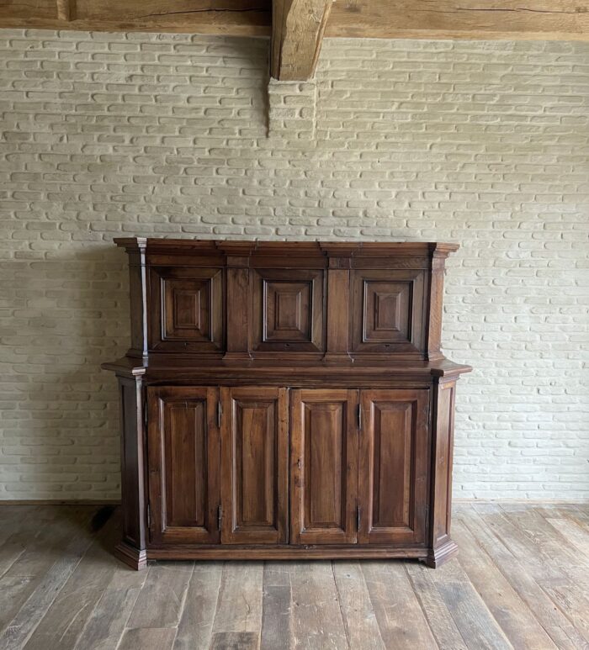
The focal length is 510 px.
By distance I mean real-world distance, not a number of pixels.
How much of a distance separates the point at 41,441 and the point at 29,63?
2.57 meters

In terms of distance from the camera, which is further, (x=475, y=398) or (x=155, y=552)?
(x=475, y=398)

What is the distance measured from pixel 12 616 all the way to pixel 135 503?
76 cm

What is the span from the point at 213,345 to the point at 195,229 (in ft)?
3.06

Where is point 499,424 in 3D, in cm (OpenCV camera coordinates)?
(149, 72, 373)

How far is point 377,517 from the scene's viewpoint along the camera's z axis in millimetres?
3000

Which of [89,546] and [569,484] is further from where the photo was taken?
[569,484]

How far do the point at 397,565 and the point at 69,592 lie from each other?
1808mm

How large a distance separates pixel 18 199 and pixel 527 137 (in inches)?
139

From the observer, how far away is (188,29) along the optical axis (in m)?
3.35

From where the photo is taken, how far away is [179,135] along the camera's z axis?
3480mm

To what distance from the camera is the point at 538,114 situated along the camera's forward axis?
355 centimetres

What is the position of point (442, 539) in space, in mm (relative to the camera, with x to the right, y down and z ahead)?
(877, 1274, 3051)

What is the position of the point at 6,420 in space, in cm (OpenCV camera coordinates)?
(-204, 67, 363)

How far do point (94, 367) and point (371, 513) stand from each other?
211 cm

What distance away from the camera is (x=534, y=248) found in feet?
11.9

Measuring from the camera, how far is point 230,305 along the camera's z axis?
300 centimetres

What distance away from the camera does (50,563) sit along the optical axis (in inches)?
117

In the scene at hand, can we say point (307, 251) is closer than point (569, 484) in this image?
Yes

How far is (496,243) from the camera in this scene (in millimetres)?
3611

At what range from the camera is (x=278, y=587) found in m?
2.76
